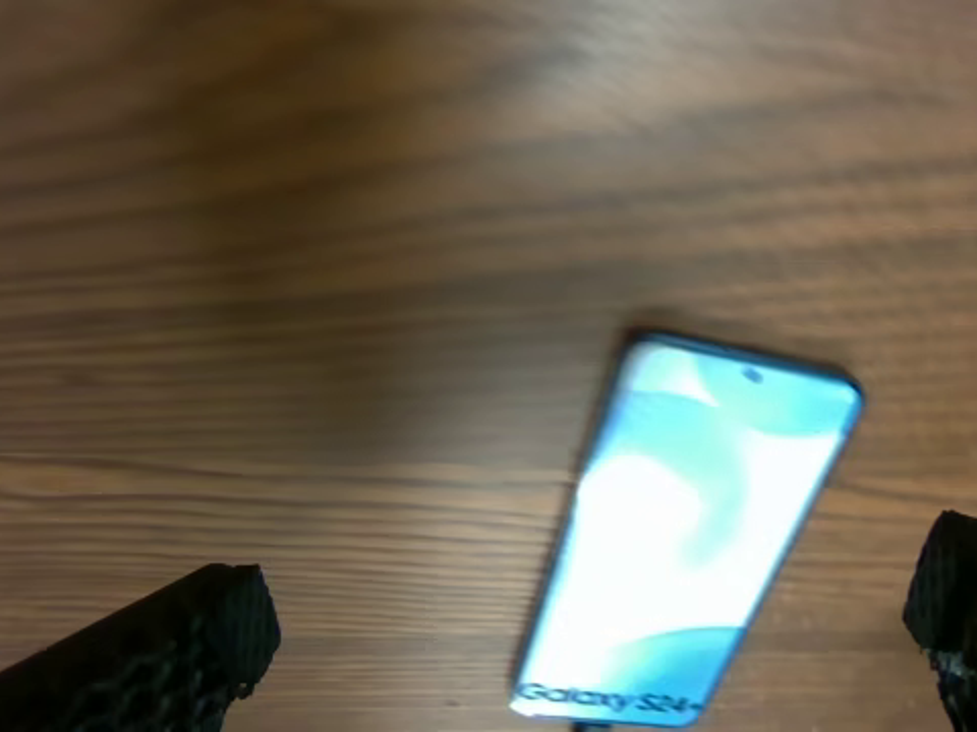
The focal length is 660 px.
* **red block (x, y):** Not in view.
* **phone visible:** Yep.
